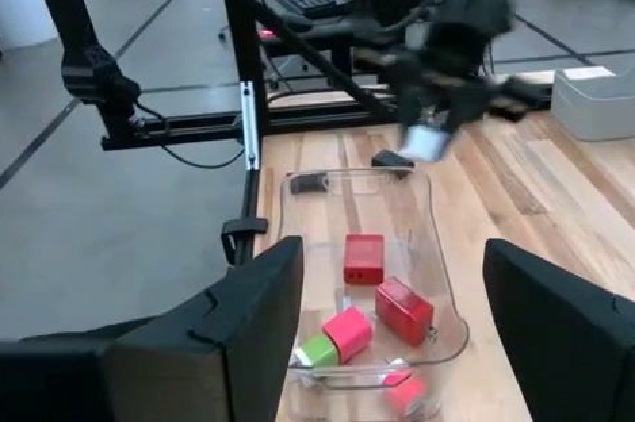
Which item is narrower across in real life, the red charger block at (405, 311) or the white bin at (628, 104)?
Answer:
red charger block
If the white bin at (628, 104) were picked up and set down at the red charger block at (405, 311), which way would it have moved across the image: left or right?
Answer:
left
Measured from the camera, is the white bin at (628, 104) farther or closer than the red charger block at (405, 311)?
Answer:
farther
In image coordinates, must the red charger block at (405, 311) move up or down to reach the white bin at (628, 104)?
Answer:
up
